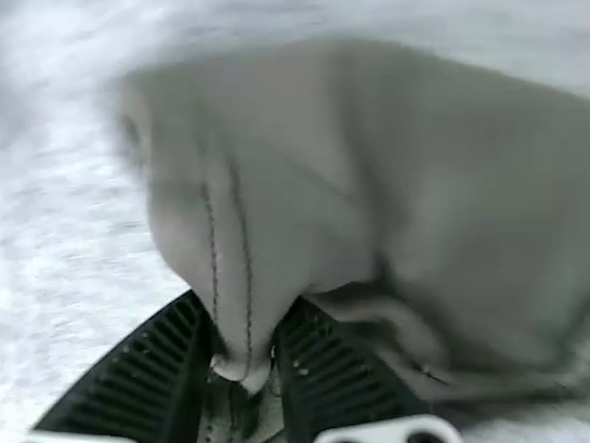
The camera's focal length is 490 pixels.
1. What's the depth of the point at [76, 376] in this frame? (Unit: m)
0.213
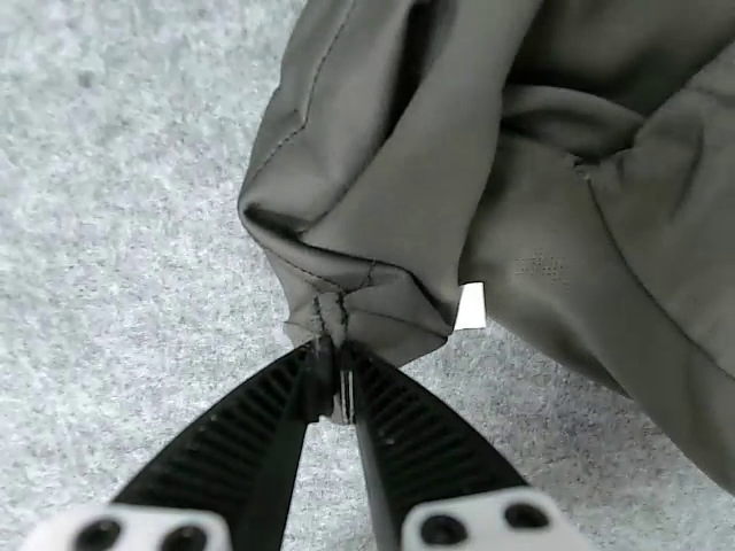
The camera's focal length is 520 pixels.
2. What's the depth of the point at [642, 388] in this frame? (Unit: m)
0.165
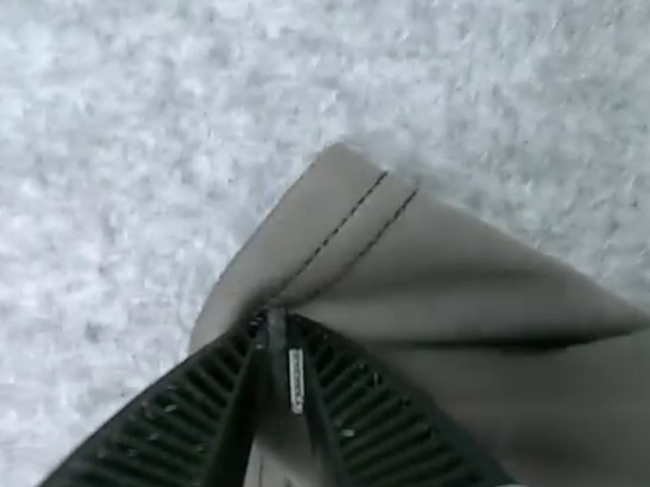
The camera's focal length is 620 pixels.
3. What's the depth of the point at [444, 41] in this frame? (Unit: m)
0.122
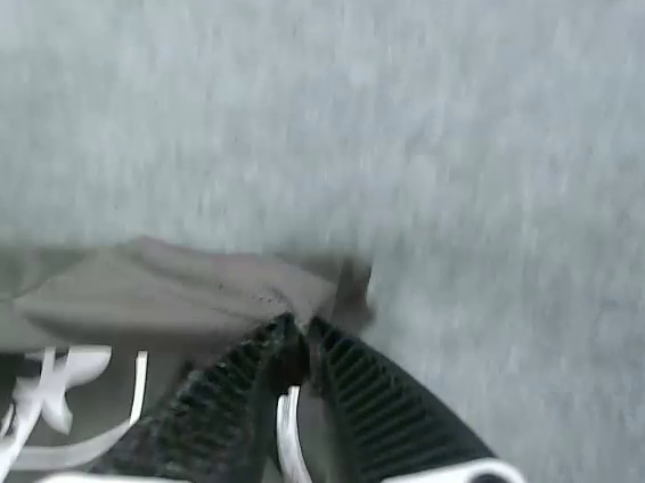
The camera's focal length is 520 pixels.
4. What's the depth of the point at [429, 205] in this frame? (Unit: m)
0.286
